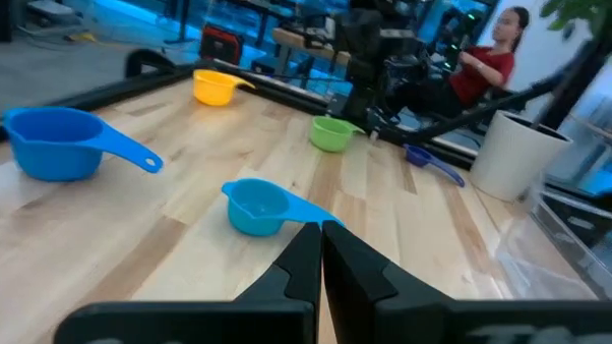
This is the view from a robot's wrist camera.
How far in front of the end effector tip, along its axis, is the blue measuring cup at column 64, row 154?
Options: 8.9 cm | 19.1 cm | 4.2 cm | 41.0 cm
19.1 cm
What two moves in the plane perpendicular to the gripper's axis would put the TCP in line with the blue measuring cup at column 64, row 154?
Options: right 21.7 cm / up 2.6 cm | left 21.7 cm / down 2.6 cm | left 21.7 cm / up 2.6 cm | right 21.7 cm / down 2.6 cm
left 21.7 cm / down 2.6 cm
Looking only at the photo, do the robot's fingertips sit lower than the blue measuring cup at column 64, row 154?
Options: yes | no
yes
